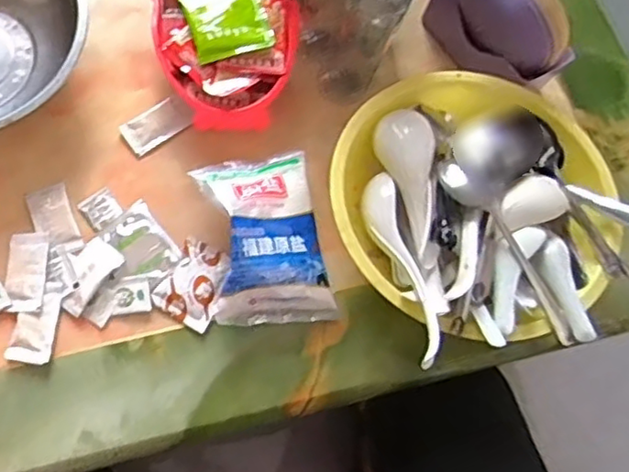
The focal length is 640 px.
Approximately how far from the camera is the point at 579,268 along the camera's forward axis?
62.2cm

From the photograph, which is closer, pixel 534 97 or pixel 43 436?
pixel 43 436

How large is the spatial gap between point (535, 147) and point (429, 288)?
7.50 inches

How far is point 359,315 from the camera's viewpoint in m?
0.61

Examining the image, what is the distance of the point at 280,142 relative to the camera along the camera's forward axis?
0.67 meters

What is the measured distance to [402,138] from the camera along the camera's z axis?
61.6cm

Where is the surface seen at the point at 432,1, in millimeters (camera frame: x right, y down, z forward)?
(120, -252, 721)

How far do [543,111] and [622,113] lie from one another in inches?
5.92

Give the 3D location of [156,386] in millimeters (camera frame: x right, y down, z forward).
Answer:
(-143, 135, 561)

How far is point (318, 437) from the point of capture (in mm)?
1287

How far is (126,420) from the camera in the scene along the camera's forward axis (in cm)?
54.7

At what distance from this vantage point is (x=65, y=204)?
590 millimetres

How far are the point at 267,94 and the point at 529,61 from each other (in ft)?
0.82

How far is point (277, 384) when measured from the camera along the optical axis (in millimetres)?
585

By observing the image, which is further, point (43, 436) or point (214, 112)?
point (214, 112)

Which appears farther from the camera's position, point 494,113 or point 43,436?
point 494,113

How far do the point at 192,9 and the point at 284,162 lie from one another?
0.18 meters

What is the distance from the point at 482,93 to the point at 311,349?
0.957ft

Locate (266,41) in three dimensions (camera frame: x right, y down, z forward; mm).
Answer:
(-50, -192, 634)

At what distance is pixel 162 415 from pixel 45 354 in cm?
11.8

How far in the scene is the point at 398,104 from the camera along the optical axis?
65.0 cm
